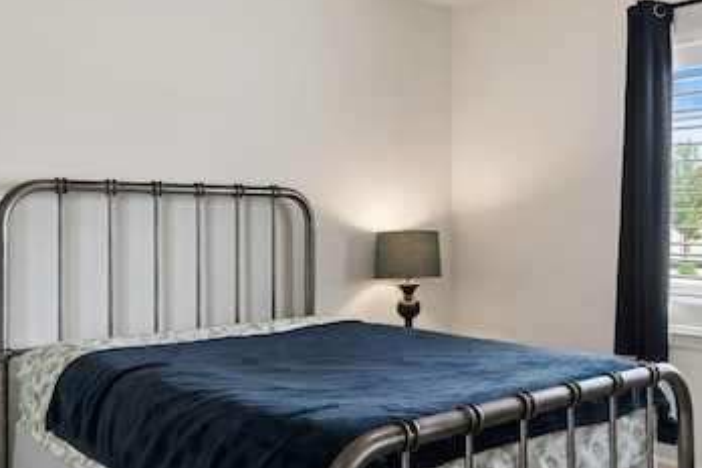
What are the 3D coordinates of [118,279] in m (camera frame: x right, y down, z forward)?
(-0.99, 0.19, 3.54)

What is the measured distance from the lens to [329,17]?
14.0 ft

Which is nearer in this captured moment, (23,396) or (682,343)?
(23,396)

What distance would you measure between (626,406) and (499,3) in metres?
2.86

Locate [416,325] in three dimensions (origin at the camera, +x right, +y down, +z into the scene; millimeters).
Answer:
(385, 531, 4669)

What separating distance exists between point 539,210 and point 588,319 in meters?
0.65

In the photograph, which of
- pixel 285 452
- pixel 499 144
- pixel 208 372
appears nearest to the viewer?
pixel 285 452

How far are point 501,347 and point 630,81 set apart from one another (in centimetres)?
155

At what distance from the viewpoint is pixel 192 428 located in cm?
208

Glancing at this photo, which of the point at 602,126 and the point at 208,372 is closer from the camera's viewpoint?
the point at 208,372

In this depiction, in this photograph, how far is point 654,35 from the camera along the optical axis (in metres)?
3.60

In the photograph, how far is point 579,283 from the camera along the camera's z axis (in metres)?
4.09

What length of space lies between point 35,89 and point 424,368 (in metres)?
1.95

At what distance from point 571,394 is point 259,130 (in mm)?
2402

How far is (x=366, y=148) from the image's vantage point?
443 cm

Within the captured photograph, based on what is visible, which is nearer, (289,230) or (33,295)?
(33,295)

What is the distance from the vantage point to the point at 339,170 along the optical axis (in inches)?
170

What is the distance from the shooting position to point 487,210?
4.63 m

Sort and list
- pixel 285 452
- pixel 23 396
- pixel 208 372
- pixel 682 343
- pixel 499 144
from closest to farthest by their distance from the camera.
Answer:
pixel 285 452, pixel 208 372, pixel 23 396, pixel 682 343, pixel 499 144

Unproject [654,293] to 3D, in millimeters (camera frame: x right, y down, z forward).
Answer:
(1375, 270, 3554)

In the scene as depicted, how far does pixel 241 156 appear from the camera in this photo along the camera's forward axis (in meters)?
3.92

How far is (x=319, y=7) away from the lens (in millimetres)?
4221

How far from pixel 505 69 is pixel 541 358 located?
228 cm
